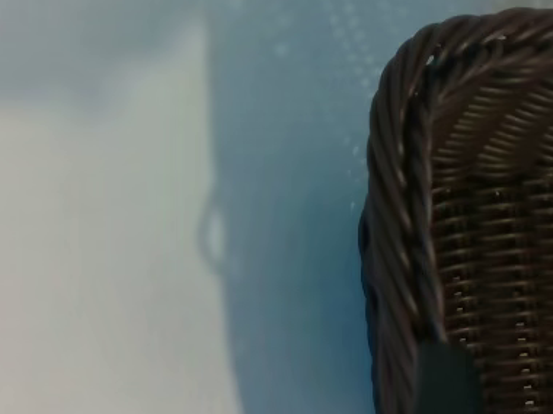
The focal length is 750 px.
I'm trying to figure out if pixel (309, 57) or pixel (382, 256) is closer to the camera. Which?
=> Pixel (382, 256) is nearer.
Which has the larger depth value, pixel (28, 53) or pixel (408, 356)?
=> Pixel (28, 53), I'd say.
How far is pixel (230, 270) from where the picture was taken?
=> Approximately 37.2 centimeters.
